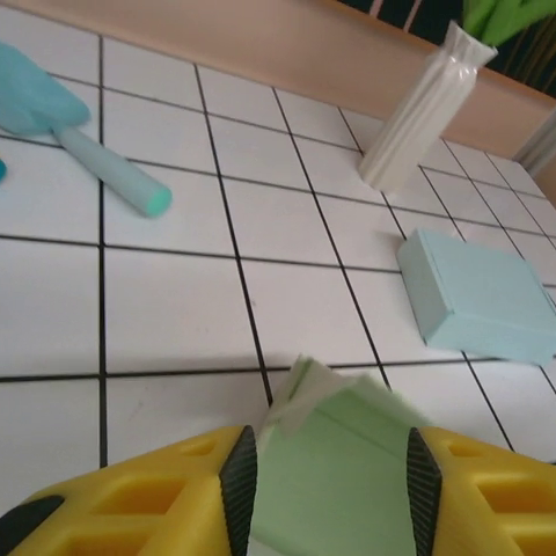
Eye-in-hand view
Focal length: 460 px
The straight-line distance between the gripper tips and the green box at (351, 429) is 8 inches.
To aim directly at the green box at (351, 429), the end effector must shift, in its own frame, down.
